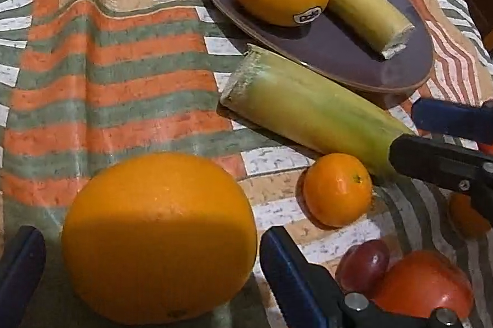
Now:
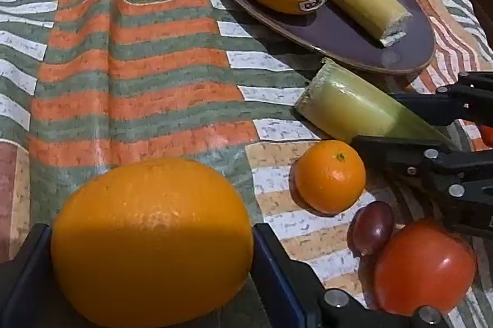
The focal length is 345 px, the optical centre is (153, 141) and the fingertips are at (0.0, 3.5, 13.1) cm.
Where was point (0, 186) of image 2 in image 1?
out of view
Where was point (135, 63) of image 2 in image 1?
[116, 88]
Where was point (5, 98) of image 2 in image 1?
out of view
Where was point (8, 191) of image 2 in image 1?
out of view
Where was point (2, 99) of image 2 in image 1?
out of view
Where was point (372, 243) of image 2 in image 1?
[368, 276]
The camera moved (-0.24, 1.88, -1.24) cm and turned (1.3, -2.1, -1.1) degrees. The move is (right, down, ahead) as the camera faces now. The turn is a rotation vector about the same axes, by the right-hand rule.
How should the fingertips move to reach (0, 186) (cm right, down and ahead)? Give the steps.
In image 1: out of view, so can't triangulate
Depth by eye ≈ 12.4 cm
Right of the camera ≈ -5.9 cm
Down from the camera ≈ 1.8 cm
Offset = (right, down, depth) − fingertips = (-5.9, 1.8, 12.4) − (0.0, 3.5, 13.1) = (-5.9, -1.7, -0.7) cm
Between the fingers? no
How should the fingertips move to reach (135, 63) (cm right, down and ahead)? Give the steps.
In image 1: (116, 88)
Lens distortion: small
Without the rotation = (116, 88) rotated by (-1.3, 2.1, 1.1) degrees = (130, 96)
Disparity in y = 96 − 63 = 33 px
Pixels from centre = 96 − 141 = -45 px
Depth = (focal length × move down − pixels from centre × move ahead) / disparity = (345 × 1.88 − (-45) × (-1.24)) / 33 = (648.6 − 55.8) / 33 = 592.8 / 33 = 18.0 cm
Right of the camera = (x − centre x) × depth / focal length = (135 − 153) × 18.0 / 345 = -0.9 cm
Down from the camera = (y − centre y) × depth / focal length = (63 − 141) × 18.0 / 345 = -4.1 cm
Offset = (right, down, depth) − fingertips = (-0.9, -4.1, 18.0) − (0.0, 3.5, 13.1) = (-0.9, -7.6, 4.9) cm
Between the fingers? no
